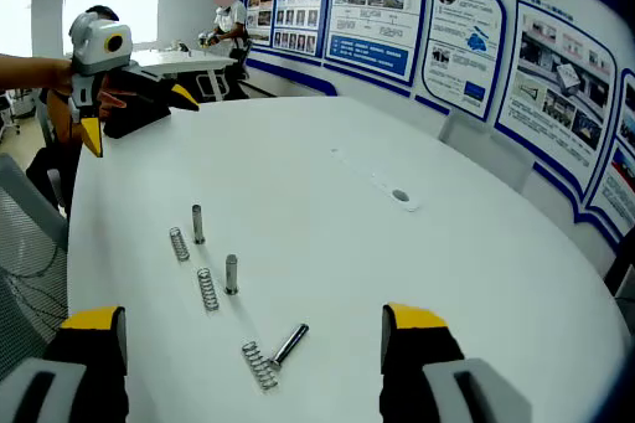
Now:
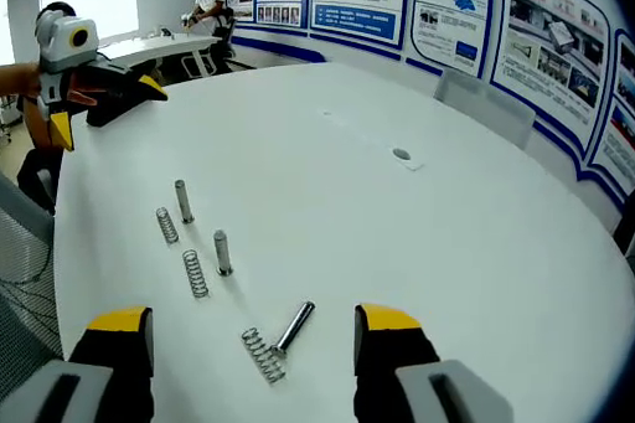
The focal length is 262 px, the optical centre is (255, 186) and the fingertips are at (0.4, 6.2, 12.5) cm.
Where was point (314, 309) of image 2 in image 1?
[307, 330]
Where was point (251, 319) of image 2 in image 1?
[251, 334]
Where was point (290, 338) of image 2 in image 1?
[285, 353]
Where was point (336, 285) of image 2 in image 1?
[330, 311]
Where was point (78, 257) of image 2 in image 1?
[93, 264]
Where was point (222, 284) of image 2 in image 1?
[228, 301]
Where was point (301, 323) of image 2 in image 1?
[296, 341]
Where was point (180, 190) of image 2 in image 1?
[196, 214]
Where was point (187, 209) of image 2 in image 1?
[200, 231]
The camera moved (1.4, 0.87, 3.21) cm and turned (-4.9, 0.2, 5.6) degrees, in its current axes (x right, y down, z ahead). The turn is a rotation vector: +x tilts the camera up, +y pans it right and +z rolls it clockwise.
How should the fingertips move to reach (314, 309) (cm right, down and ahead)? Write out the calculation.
Same point in image 1: (307, 330)
Lens distortion: too large to triangulate
Depth ~ 22.4 cm
Right of the camera ~ 5.6 cm
Down from the camera ~ 11.6 cm
Offset = (right, down, depth) - fingertips = (5.6, 11.6, 22.4) - (0.4, 6.2, 12.5) = (5.2, 5.4, 9.9) cm
Between the fingers? no
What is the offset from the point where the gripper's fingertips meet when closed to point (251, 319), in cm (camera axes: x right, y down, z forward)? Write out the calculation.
Same point in image 1: (251, 334)
Lens distortion: too large to triangulate
Depth ~ 21.8 cm
Right of the camera ~ -0.4 cm
Down from the camera ~ 12.1 cm
Offset = (right, down, depth) - fingertips = (-0.4, 12.1, 21.8) - (0.4, 6.2, 12.5) = (-0.8, 5.9, 9.3) cm
Between the fingers? no
